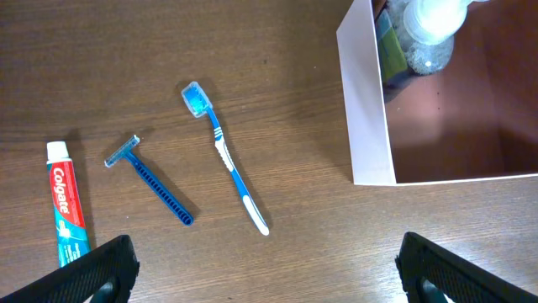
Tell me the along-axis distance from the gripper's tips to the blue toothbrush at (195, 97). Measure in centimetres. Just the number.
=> 23.1
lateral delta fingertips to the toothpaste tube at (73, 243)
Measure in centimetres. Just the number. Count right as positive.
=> -20.4
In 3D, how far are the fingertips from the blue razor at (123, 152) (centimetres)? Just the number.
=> 26.1
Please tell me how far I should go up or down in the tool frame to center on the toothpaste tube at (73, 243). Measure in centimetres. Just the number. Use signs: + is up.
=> -13.7
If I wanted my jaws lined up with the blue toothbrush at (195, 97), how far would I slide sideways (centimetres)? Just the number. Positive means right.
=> -8.4
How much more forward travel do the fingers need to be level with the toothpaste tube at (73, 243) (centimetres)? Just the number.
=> 13.9
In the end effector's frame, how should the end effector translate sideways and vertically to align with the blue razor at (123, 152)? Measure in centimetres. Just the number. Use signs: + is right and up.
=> [-16.0, -6.0]
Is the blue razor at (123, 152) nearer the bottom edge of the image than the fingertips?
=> no
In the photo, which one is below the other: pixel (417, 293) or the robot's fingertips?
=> pixel (417, 293)
